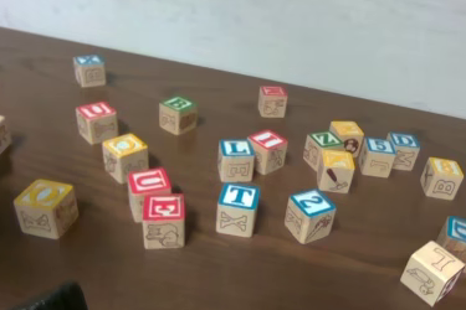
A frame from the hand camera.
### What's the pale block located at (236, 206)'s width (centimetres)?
Just about 3.0cm.

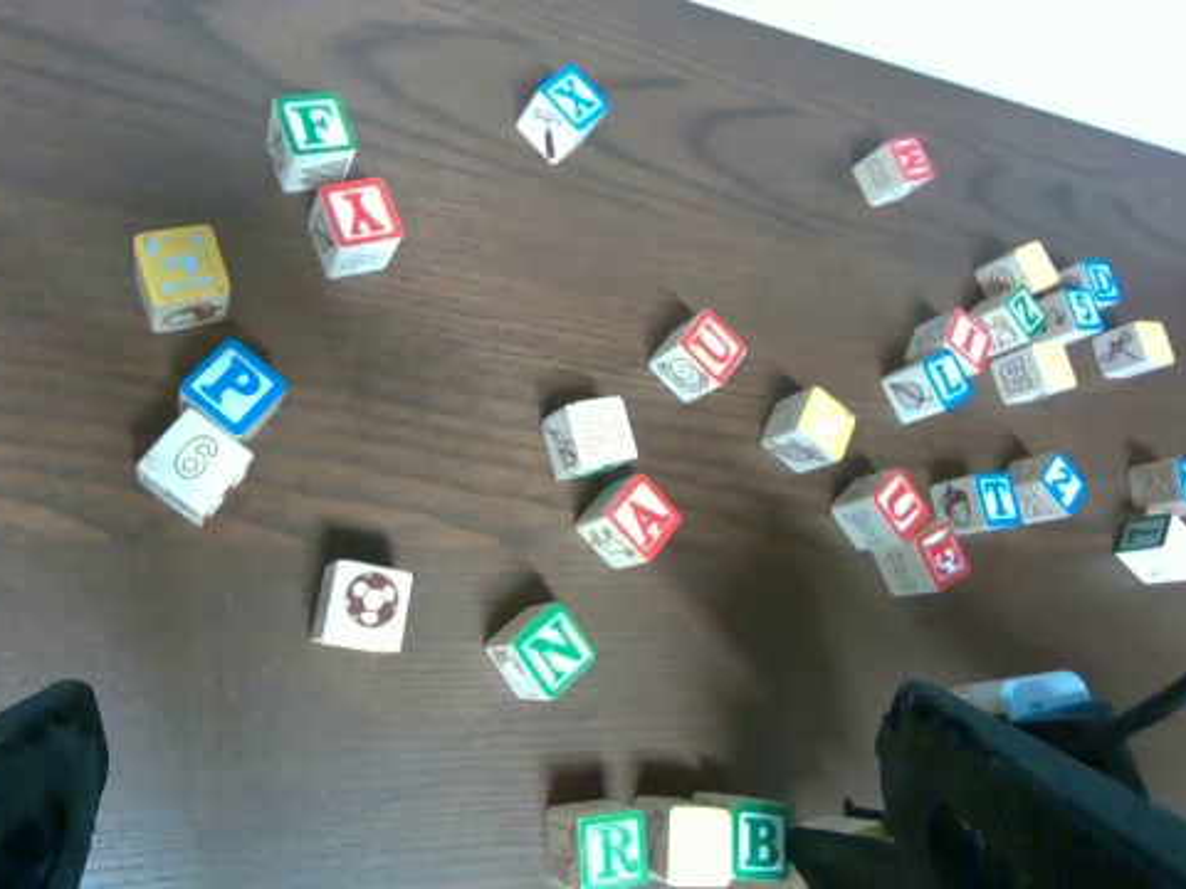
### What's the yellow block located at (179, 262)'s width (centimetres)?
Just about 3.0cm.

